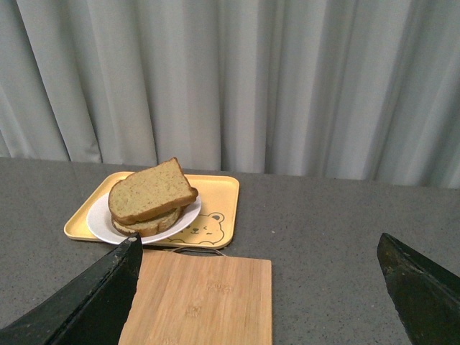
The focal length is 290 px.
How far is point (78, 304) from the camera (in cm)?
6.7
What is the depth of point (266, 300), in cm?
38.6
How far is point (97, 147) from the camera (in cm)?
74.6
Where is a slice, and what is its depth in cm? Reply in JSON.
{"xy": [157, 190], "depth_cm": 49.3}
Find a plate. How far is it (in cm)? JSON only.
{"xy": [101, 228], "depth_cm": 49.3}
